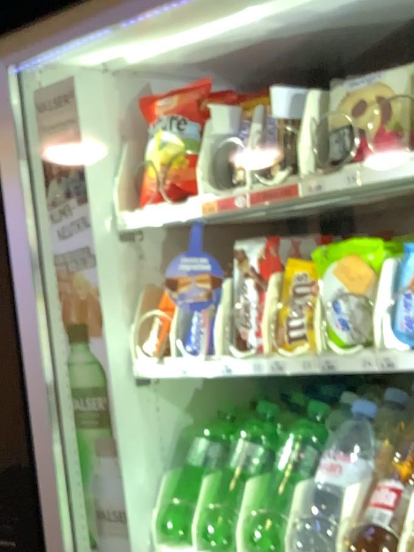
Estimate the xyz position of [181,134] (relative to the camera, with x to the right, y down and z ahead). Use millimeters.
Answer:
(-36, -193, 1371)

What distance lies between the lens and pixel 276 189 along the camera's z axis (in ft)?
4.02

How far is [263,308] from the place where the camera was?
4.12 ft

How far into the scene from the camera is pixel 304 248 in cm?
137

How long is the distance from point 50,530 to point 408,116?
0.70 m

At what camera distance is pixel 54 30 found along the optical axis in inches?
47.1

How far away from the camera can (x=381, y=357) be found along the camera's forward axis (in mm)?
1136

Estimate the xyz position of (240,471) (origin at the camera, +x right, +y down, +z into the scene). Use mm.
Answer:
(48, 273, 1358)

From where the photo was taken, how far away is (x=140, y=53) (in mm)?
1234

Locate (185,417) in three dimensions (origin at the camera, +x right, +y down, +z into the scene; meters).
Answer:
(-0.03, 0.21, 1.46)

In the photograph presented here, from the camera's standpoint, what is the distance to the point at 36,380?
1.27 metres

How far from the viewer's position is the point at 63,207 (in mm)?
1251

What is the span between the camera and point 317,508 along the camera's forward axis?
1.26m
